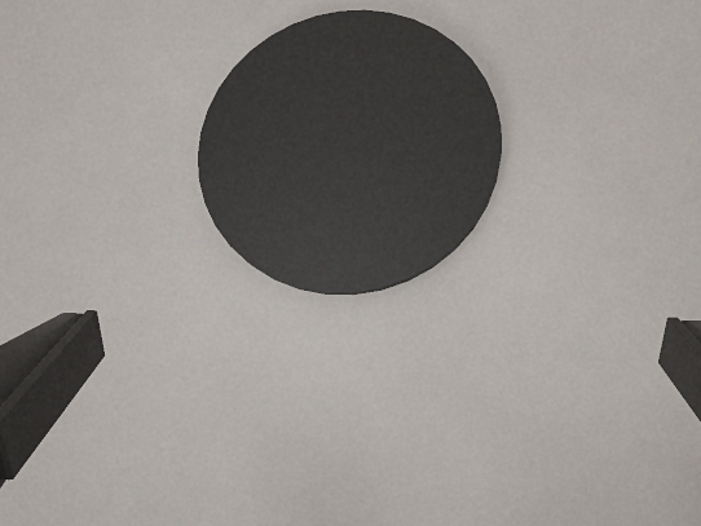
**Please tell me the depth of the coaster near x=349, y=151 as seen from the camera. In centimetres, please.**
21.3 cm

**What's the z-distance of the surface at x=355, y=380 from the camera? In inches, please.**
7.8 in

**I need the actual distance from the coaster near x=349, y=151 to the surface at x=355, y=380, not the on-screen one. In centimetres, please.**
7.6 cm

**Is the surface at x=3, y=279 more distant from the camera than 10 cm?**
yes

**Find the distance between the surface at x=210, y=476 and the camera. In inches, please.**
7.8 in

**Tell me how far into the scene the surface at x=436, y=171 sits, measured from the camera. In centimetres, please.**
20.6 cm

